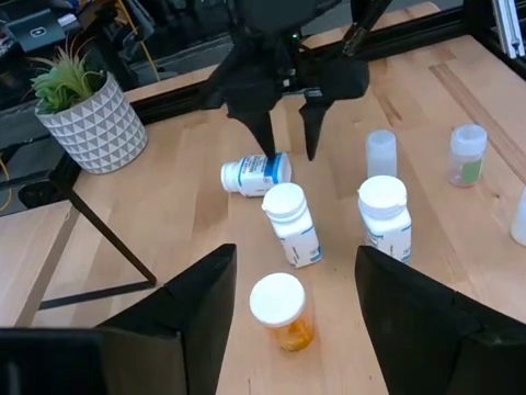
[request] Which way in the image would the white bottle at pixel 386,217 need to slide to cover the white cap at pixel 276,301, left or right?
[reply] left
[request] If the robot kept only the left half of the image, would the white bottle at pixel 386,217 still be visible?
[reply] no
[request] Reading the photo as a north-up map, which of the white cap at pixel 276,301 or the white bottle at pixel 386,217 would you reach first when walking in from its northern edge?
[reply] the white bottle
